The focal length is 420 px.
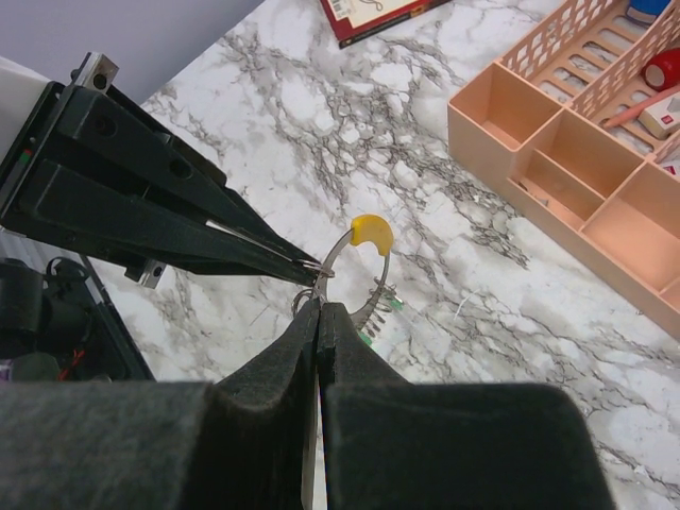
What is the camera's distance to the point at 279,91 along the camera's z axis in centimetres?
56.5

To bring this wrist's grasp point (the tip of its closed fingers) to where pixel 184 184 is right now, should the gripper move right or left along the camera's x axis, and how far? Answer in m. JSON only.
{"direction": "left", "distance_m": 0.061}

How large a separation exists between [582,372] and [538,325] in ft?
0.18

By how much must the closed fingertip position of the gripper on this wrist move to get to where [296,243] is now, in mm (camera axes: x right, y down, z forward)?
(-45, -33, 333)

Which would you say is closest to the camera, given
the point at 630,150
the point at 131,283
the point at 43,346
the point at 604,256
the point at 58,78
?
the point at 630,150

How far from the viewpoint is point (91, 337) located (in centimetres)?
50.0

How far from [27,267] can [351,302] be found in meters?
0.34

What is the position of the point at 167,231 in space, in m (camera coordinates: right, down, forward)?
(-0.075, -0.011, 0.178)

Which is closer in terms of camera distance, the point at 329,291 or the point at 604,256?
the point at 604,256

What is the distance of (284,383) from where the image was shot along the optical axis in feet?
0.25

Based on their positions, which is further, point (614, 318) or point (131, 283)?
point (131, 283)

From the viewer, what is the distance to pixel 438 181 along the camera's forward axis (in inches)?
18.31

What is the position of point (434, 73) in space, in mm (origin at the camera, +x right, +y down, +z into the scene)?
(114, -226, 515)

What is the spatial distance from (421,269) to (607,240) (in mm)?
172

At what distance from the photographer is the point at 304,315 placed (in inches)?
4.98

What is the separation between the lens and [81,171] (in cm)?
16.0

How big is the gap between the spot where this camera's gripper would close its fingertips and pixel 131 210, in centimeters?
8.9

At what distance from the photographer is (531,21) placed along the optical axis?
19.91 inches

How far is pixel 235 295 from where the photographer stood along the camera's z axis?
18.87 inches

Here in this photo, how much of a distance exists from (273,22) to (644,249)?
0.56 m

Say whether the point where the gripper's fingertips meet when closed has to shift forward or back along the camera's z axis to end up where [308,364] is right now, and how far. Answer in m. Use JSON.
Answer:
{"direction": "back", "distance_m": 0.059}

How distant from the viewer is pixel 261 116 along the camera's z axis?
1.831 ft

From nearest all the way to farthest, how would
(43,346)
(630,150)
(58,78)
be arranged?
1. (630,150)
2. (43,346)
3. (58,78)

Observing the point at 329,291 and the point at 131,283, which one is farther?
the point at 131,283

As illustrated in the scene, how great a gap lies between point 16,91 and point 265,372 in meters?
0.15

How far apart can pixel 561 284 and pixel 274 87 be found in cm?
43.2

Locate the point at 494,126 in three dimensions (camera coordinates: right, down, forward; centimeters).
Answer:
(17.1, -14.6, 46.6)
